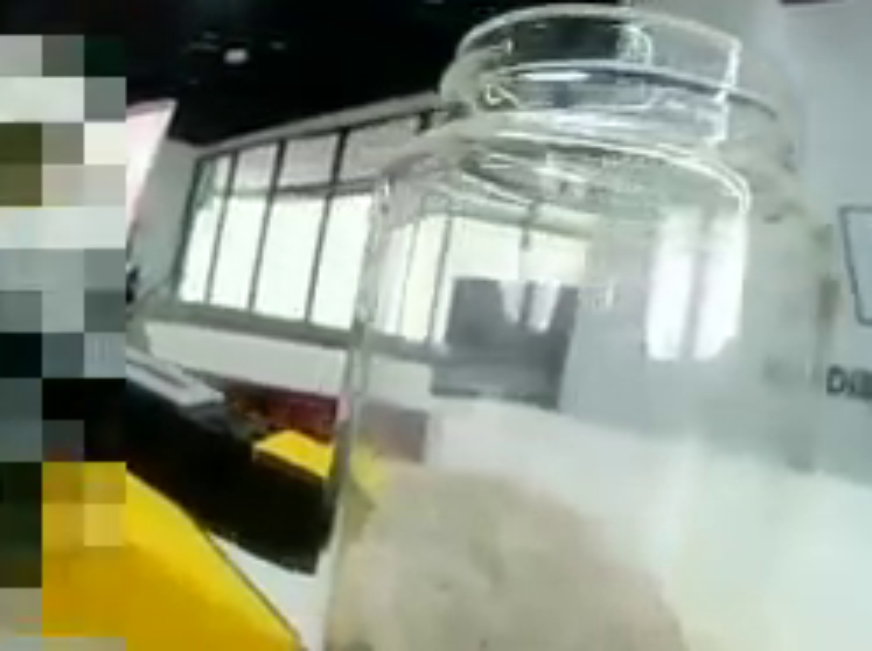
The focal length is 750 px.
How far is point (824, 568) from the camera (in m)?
0.488
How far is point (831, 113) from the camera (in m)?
2.684
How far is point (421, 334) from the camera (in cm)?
9.1
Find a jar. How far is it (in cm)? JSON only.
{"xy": [593, 316], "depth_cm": 8.6}
